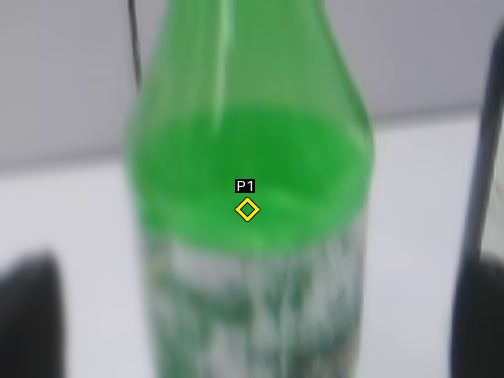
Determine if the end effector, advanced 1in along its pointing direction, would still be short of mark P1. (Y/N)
Y
